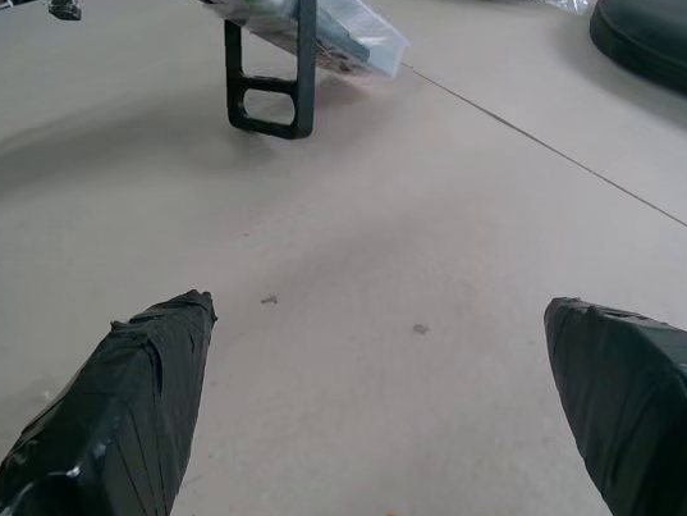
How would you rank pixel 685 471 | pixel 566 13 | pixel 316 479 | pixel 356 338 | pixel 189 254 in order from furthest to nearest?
pixel 566 13 > pixel 189 254 > pixel 356 338 > pixel 316 479 > pixel 685 471

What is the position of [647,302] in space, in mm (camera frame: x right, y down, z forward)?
(129, 19, 215)

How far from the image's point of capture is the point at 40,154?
0.322 m

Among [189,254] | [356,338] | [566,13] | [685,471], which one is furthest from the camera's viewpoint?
[566,13]

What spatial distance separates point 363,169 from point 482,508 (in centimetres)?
18.6

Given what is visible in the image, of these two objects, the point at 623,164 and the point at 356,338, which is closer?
the point at 356,338

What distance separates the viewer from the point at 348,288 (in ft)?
0.756

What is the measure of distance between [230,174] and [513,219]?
0.159 m

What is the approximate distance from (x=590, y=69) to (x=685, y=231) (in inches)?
6.18

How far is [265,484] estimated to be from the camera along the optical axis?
0.569 ft

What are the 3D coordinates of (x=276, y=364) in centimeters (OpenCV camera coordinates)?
(-2.8, 4.4, 20.6)

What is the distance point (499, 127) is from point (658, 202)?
97mm

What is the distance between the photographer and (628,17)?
0.348 m

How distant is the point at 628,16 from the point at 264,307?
1.051 feet

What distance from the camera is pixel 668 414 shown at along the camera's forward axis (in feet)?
0.217

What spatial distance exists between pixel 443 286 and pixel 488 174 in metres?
0.085

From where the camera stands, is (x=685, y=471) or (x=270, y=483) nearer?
(x=685, y=471)

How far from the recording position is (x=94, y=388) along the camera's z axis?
6.3 centimetres

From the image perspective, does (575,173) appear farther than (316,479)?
Yes

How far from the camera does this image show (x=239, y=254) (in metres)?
0.250

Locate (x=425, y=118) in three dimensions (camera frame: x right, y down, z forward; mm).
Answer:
(51, -88, 320)

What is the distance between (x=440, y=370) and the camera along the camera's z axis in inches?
7.85

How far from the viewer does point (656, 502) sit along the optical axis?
6.8 cm
